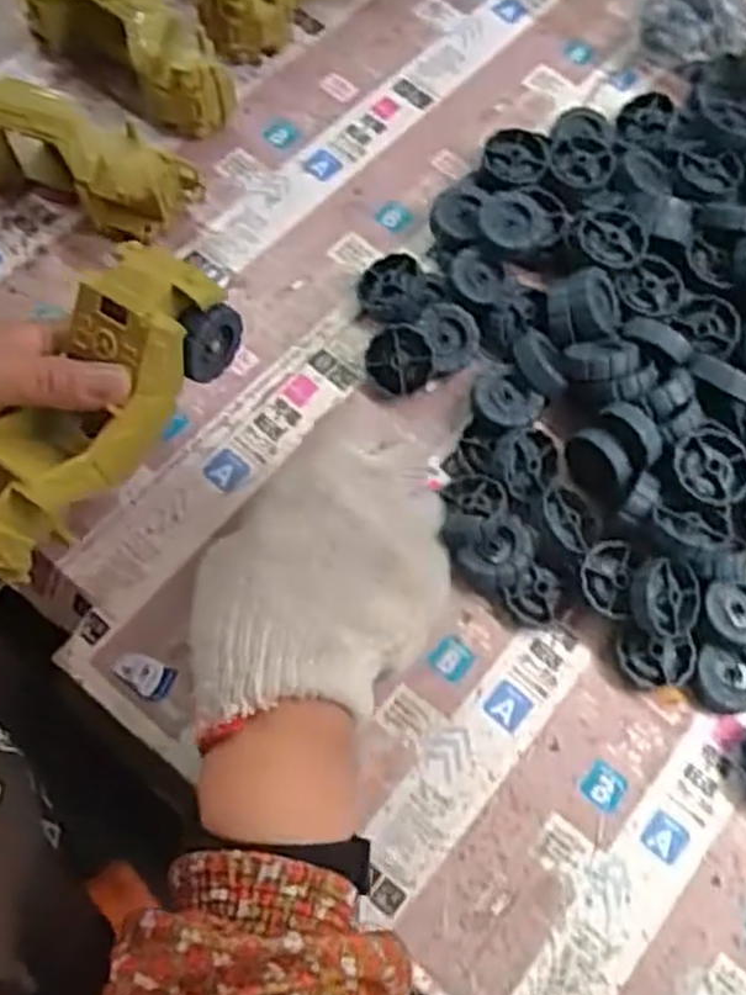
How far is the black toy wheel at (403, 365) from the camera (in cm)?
49.2
